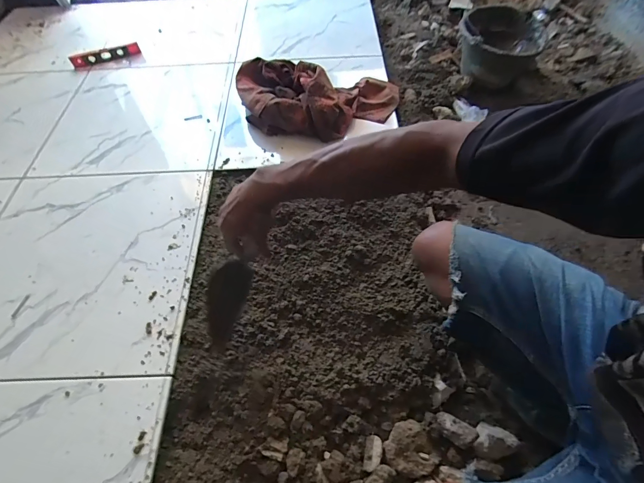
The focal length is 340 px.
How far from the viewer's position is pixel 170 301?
2.226 ft

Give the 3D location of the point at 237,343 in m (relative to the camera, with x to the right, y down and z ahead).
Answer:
(-0.160, 0.193, 0.638)

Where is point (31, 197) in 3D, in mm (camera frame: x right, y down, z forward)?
(-720, -108, 832)

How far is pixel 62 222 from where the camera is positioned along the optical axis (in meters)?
0.793

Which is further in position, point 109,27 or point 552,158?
point 109,27

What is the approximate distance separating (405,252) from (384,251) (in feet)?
0.156

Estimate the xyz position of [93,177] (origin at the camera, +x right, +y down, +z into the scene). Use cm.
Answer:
(-60.9, -17.1, 89.6)

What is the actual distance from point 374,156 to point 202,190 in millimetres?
588

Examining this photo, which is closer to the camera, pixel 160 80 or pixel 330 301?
pixel 330 301

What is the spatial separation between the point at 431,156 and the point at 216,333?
40.9cm

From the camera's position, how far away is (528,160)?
27.6cm

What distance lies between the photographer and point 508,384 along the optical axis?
51.7cm

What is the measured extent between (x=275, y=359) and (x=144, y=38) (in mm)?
1371

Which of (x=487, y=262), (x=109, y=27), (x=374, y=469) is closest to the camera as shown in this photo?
(x=487, y=262)

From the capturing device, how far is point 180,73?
1141 mm

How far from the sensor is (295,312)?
0.674 metres

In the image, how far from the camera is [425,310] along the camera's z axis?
0.670 metres

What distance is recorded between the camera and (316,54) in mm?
1185

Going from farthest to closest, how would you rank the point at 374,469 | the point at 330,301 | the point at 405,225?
the point at 405,225 > the point at 330,301 > the point at 374,469

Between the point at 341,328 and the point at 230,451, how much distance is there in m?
0.279

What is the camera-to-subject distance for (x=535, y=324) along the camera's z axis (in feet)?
1.475

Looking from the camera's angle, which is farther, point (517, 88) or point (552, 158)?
point (517, 88)

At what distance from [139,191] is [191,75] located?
20.29 inches
